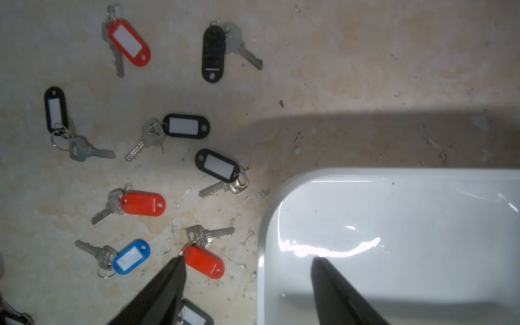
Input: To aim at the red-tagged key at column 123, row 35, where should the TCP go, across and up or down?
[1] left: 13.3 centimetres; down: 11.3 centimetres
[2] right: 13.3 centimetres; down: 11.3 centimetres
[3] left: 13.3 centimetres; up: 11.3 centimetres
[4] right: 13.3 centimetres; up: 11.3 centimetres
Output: [3] left: 13.3 centimetres; up: 11.3 centimetres
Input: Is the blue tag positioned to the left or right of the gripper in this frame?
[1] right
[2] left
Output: [2] left
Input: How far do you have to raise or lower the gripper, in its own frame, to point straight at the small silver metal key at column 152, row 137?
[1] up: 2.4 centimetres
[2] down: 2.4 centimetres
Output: [1] up: 2.4 centimetres
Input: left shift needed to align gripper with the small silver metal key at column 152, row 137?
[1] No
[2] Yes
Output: [2] Yes
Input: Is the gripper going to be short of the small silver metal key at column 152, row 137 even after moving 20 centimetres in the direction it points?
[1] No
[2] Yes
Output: [1] No
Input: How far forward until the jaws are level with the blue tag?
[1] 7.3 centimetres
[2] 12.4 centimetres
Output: [1] 7.3 centimetres
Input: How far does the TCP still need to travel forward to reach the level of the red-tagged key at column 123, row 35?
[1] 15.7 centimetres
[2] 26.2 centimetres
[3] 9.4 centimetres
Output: [1] 15.7 centimetres
